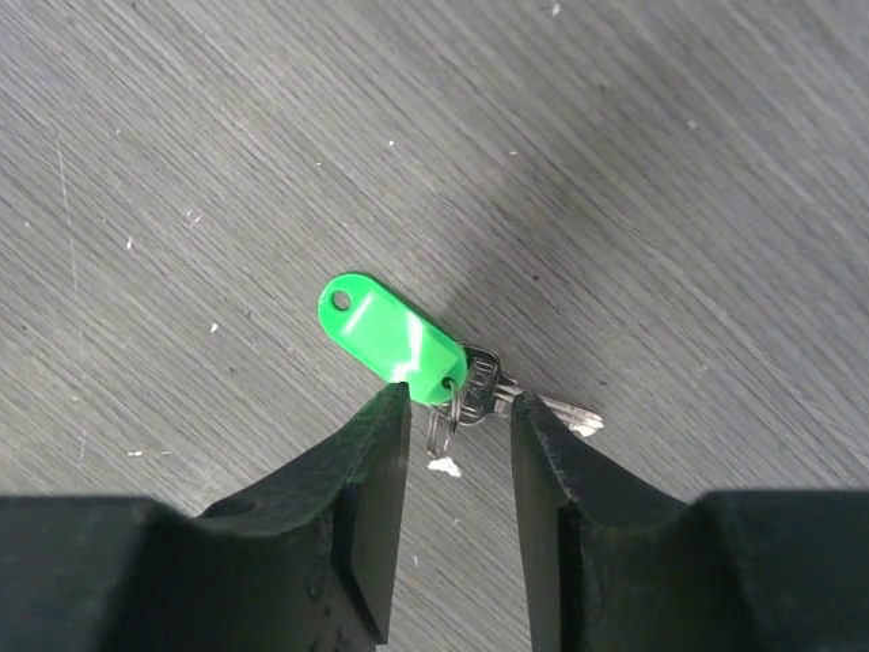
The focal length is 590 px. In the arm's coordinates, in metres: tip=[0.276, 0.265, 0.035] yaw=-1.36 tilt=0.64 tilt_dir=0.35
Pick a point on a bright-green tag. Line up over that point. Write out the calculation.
Bright-green tag: at (378, 329)
Where the gripper would land: (466, 377)
Offset right in the picture ≈ -0.026 m
Offset up in the picture ≈ 0.014 m
Picture right, in the arm's axes = (cos(yaw), sin(yaw)) = (cos(-1.36), sin(-1.36)) = (0.209, -0.978)
Picture up, in the arm's axes = (-sin(yaw), cos(yaw)) = (0.978, 0.209)
Move = offset right × picture right + offset up × picture up = -0.026 × (0.209, -0.978) + 0.014 × (0.978, 0.209) = (0.008, 0.028) m
New position = tip + move = (0.276, 0.265) + (0.008, 0.028) = (0.284, 0.293) m
Distance to move = √(0.008² + 0.028²) = 0.029 m
Lined up already (within 0.02 m)? 0.029 ≥ 0.02, so no
